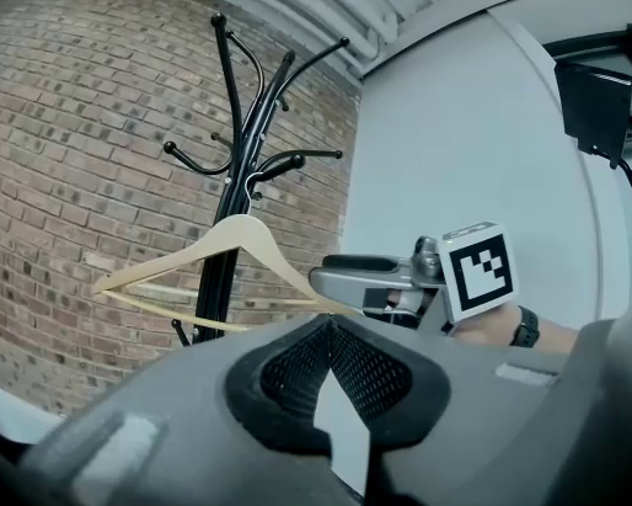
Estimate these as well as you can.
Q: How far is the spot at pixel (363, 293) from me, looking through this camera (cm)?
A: 17.0 centimetres
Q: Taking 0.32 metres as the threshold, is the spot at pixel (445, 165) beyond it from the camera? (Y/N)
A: Y
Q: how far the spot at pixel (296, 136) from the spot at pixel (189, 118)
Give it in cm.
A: 47.4 centimetres
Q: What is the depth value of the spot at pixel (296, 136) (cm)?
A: 77.5 centimetres
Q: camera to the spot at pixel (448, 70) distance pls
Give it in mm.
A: 520 millimetres
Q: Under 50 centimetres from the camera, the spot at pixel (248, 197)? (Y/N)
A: Y
